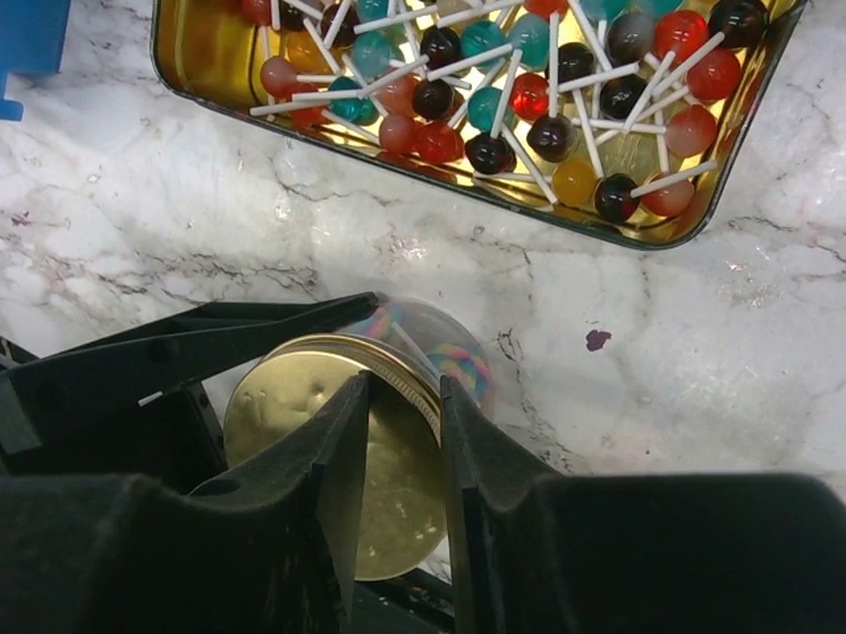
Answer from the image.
For alignment with the marble, is a left correction of the hand required?

Yep

L/R offset to the gold tin at [298, 377] from the tips?

Left by 3.4 centimetres

Measured only along the gripper's pointing direction, how far away from the fingertips is the marble?

11.5 centimetres

How far does the hand need to go straight ahead to be even with the gold tin at [298, 377]?

0.8 centimetres

